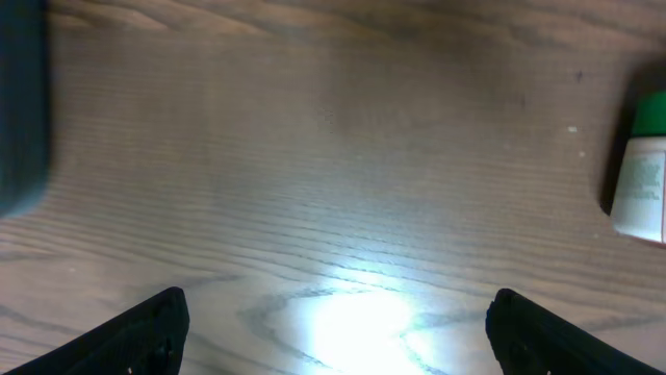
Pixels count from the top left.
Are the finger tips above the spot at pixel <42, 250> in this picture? no
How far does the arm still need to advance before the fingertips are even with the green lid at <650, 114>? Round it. about 5 in
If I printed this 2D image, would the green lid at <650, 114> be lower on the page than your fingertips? no
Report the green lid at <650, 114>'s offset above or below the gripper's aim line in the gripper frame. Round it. 1 in up
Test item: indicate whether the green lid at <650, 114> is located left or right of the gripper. right
